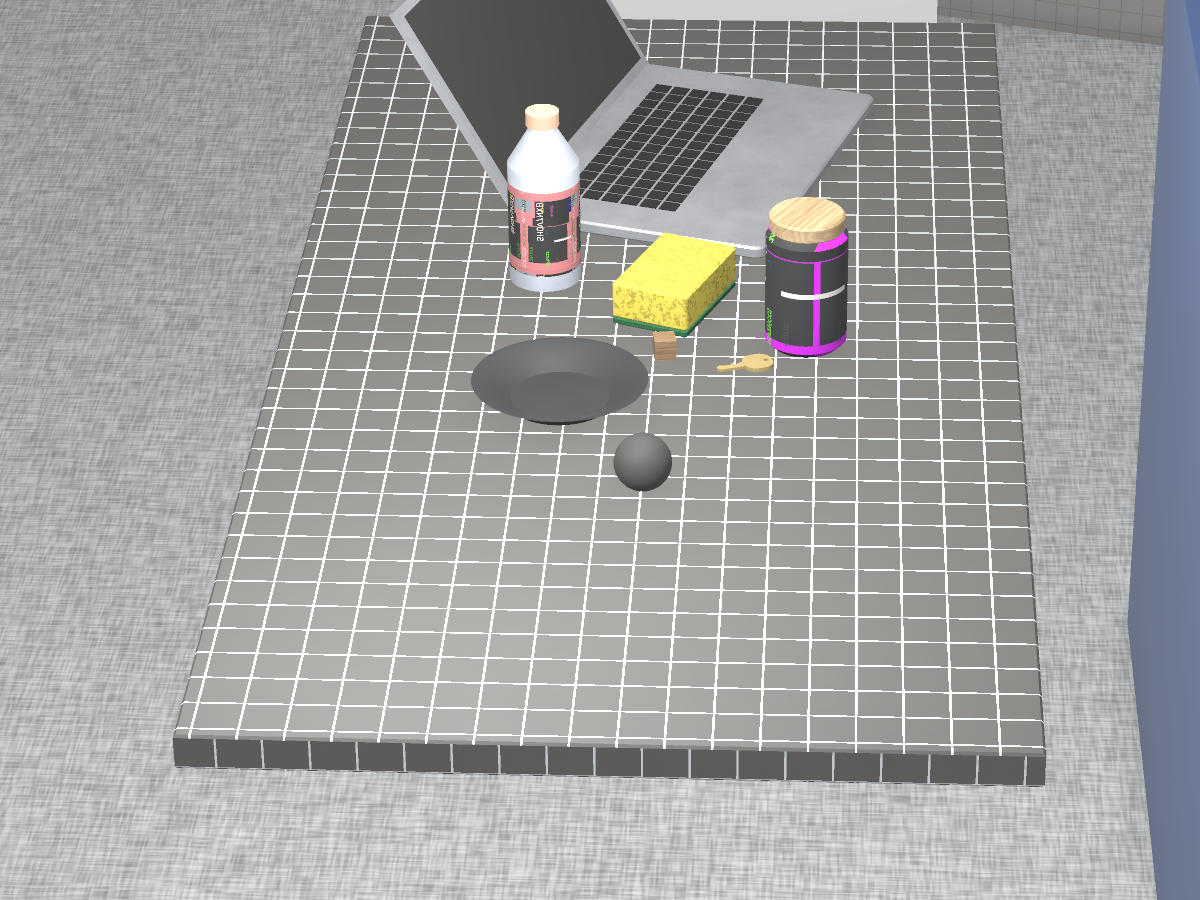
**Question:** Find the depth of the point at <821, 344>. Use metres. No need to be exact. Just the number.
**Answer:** 3.5

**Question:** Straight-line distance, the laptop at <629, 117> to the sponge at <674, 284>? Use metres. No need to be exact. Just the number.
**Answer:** 0.4

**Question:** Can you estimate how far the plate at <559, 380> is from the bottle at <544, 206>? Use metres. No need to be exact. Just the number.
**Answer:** 0.2

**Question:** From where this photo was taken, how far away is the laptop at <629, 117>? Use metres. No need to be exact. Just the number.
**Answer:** 3.9

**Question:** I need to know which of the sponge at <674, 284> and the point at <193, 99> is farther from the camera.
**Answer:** point at <193, 99>

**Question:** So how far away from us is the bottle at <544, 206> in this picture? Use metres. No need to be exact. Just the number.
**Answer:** 3.6

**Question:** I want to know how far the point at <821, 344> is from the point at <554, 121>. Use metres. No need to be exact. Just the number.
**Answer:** 0.3

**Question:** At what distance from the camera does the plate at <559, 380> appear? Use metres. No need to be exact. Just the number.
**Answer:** 3.5

